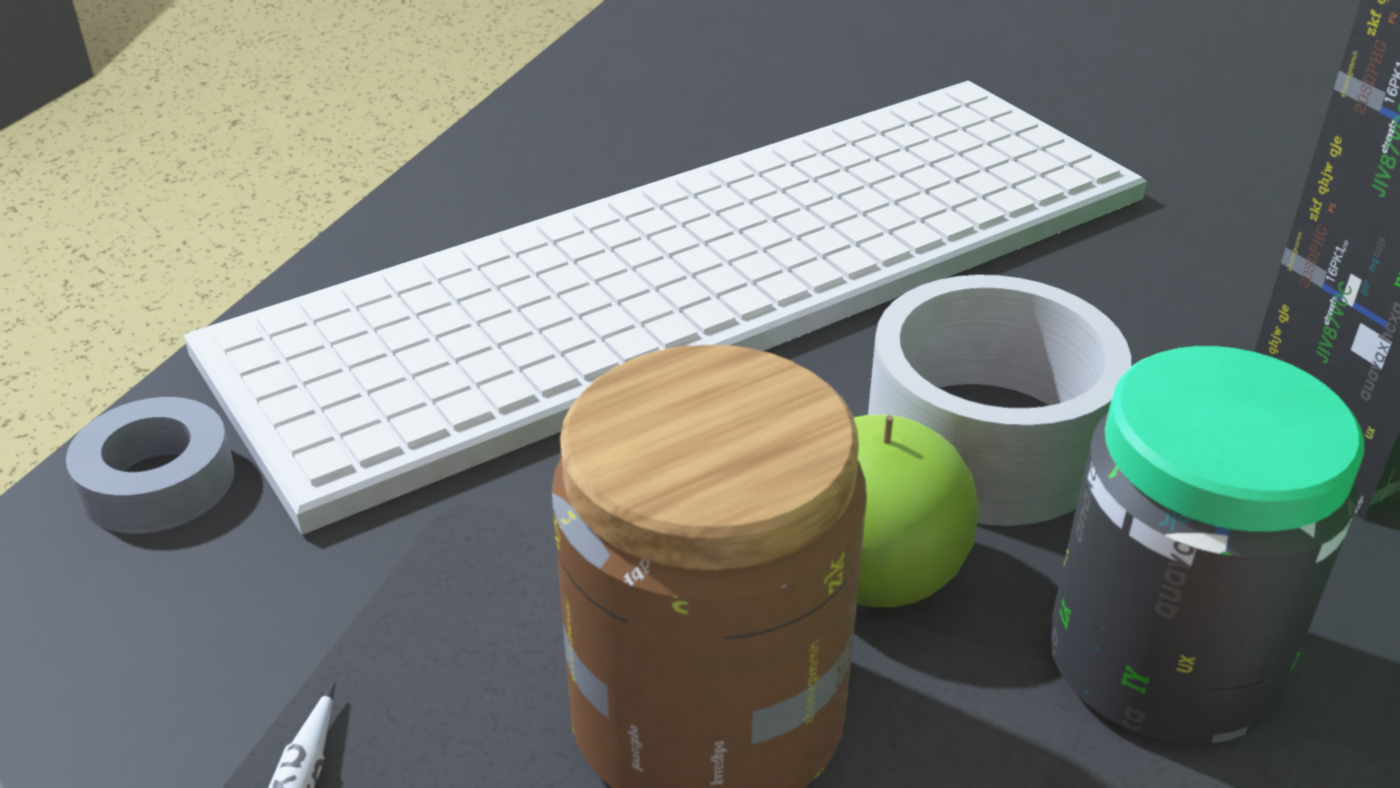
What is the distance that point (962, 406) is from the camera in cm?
49.9

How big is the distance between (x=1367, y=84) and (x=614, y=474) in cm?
28.7

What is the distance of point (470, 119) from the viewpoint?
771 millimetres

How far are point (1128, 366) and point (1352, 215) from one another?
9.0 centimetres

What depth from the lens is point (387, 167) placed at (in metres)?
2.318

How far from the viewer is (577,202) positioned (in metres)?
0.702

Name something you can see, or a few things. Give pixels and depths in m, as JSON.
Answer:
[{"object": "keyboard", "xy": [633, 286], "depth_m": 0.614}]

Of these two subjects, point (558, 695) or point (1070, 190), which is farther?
point (1070, 190)

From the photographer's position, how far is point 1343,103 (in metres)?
0.475

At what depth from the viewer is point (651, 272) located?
622 mm

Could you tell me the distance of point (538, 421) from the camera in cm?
55.1

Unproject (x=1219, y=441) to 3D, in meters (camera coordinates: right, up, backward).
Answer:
(0.144, -0.013, -0.394)

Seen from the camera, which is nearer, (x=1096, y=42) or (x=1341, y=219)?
(x=1341, y=219)

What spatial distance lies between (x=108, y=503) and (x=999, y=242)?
1.294 ft

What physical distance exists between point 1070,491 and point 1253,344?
148mm

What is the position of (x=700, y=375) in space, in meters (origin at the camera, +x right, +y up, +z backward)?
(0.000, 0.005, -0.397)

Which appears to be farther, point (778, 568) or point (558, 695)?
point (558, 695)

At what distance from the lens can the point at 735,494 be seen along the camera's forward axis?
1.177ft
